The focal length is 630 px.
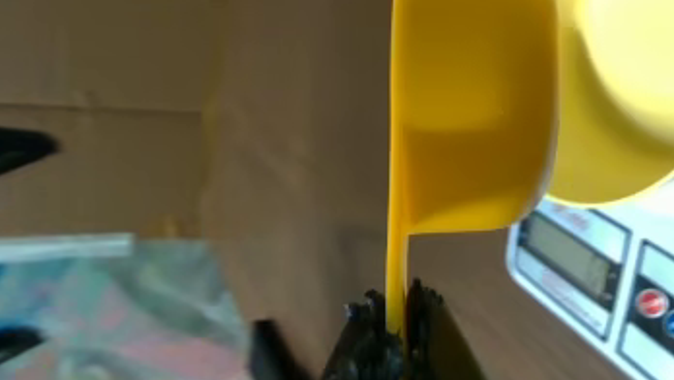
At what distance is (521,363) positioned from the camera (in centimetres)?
35.0

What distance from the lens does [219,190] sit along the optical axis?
3.064 ft

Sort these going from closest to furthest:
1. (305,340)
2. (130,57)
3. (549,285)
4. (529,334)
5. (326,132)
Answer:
(549,285) < (529,334) < (326,132) < (305,340) < (130,57)

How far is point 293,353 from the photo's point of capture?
2.191ft

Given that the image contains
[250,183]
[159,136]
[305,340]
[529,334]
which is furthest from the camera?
[159,136]

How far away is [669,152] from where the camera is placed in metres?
0.212

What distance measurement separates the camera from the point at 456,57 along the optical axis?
0.100 m

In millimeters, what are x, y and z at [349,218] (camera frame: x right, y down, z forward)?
(12, 23, 547)

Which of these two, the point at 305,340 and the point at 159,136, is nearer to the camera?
the point at 305,340

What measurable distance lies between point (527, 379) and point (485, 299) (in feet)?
0.169

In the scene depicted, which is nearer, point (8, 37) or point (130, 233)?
point (8, 37)

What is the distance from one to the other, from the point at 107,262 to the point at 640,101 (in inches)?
37.51

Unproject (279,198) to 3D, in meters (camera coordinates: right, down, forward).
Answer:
(-0.061, 0.008, 0.701)

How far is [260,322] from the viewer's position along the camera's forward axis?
0.726 m

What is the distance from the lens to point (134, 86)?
0.930 meters

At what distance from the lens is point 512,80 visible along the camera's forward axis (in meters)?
0.100

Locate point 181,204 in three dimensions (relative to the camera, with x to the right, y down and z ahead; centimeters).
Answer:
(-24.7, 2.1, 103.6)

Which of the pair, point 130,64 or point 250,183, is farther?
point 130,64

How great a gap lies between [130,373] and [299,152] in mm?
664

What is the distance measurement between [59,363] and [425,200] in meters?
1.107

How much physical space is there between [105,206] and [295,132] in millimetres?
457

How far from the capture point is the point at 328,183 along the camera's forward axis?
1.923 feet

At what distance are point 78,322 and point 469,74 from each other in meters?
1.077
